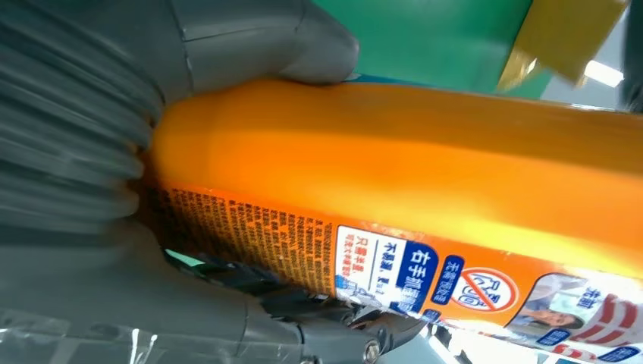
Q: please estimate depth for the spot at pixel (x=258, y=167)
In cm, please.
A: The camera is 8.8 cm from the spot at pixel (x=258, y=167).
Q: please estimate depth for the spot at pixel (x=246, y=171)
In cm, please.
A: The camera is 8.9 cm from the spot at pixel (x=246, y=171).
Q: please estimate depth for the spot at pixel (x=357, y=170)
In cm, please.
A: The camera is 8.3 cm from the spot at pixel (x=357, y=170).
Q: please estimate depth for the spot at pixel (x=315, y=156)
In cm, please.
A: The camera is 8.5 cm from the spot at pixel (x=315, y=156).
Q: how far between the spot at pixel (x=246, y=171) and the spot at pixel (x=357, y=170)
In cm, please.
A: I'd say 2.9 cm.
